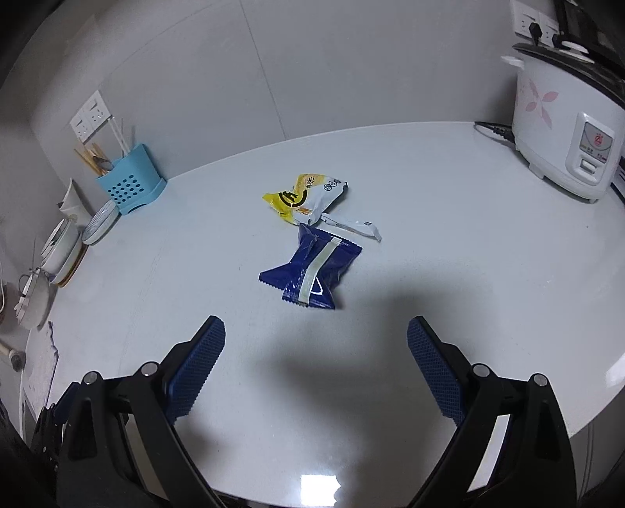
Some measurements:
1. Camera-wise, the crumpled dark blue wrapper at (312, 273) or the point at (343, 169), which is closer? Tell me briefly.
the crumpled dark blue wrapper at (312, 273)
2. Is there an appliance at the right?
Yes, a white one.
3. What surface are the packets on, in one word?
Countertop
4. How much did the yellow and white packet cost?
Can't tell from the photo.
